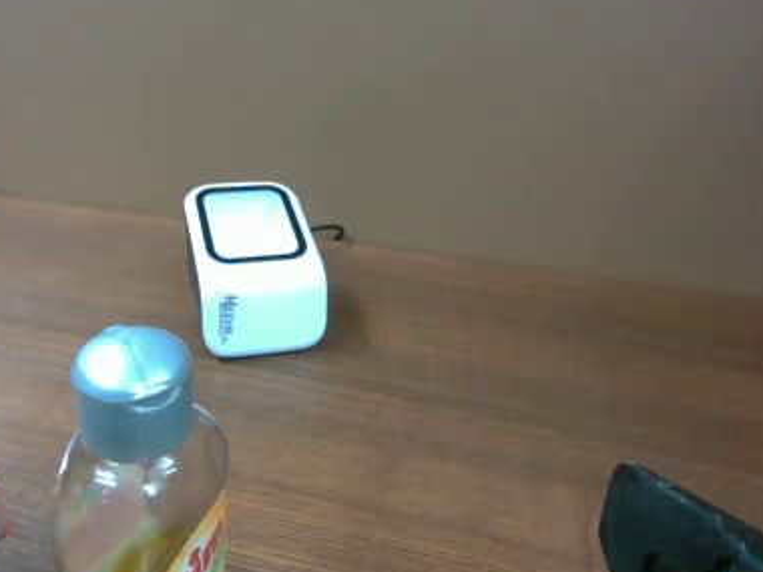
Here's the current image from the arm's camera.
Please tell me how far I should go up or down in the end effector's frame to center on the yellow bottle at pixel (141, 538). 0.072m down
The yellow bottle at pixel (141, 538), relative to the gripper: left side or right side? left
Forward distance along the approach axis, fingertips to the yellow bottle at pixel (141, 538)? approximately 0.057m
